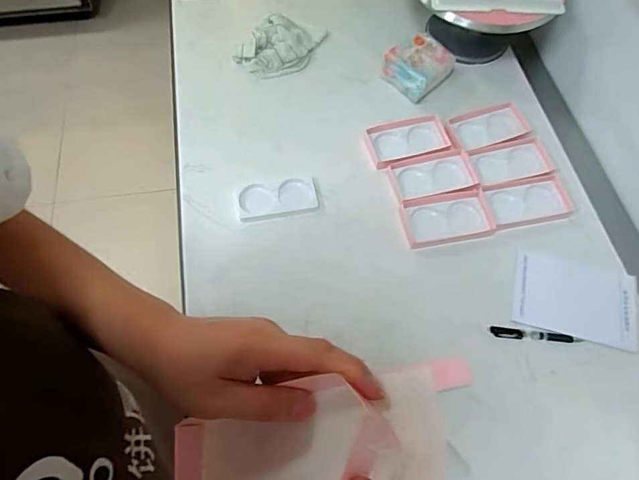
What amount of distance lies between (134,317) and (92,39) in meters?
2.351

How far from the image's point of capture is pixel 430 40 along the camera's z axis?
0.906 m

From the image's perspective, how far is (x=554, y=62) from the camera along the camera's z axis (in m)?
0.943

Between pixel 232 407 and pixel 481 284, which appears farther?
pixel 481 284

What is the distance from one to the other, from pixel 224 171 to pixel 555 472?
0.678 meters

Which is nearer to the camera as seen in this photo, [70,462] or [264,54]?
[70,462]

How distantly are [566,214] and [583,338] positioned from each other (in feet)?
0.718

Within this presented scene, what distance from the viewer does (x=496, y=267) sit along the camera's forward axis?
75.0 centimetres

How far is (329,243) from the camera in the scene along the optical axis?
76.7 cm

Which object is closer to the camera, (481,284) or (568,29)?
(481,284)

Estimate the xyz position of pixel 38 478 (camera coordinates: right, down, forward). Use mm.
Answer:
(-152, 129, 248)

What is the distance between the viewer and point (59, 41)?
2.145 metres

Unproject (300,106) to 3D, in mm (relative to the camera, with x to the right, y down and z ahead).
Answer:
(-37, -256, 881)

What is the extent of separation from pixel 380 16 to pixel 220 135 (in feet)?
1.576

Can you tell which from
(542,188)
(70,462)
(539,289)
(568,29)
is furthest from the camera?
(568,29)

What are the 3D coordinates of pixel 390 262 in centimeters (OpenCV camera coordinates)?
(11.8, 3.7, 75.7)

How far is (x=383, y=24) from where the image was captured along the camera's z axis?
39.70 inches

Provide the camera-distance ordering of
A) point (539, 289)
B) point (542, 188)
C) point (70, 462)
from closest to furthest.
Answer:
point (70, 462) < point (539, 289) < point (542, 188)

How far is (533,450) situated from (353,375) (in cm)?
48.6

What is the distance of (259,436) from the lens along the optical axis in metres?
0.322

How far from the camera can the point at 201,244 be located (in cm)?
77.9

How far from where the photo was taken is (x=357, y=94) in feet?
2.950

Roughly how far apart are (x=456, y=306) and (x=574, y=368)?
0.188m
